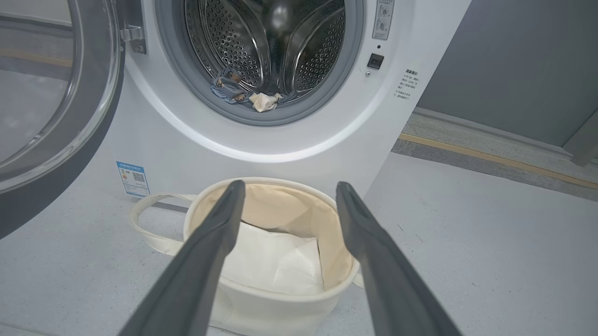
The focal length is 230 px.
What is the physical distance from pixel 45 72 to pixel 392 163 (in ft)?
3.69

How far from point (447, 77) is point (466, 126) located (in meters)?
0.32

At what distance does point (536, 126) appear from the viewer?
1.25 meters

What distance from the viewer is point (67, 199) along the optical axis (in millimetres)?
610

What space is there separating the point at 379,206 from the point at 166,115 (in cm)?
72.8

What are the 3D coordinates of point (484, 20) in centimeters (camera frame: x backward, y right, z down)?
(-101.3, 87.2, -66.3)

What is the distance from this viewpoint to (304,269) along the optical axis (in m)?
0.50

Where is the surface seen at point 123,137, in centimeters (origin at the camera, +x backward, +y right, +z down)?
(-50.0, -38.5, -5.6)

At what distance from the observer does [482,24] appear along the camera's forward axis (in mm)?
1023

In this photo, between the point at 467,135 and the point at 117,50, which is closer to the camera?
the point at 117,50

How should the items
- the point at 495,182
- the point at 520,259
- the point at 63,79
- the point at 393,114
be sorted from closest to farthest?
the point at 63,79
the point at 393,114
the point at 520,259
the point at 495,182

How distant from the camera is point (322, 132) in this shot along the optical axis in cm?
47.6

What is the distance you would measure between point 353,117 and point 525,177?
4.471 feet

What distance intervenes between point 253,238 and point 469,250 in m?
0.73

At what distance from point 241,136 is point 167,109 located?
0.16m

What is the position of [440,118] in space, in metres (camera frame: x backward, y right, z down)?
(-1.320, 0.835, -0.256)

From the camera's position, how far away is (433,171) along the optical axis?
43.80 inches

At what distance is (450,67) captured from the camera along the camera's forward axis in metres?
1.16

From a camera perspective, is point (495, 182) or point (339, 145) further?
point (495, 182)

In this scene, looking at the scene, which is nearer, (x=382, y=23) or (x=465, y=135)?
(x=382, y=23)

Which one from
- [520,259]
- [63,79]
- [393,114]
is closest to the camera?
[63,79]

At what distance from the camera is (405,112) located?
0.42 m

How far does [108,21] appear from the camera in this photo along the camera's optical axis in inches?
12.52
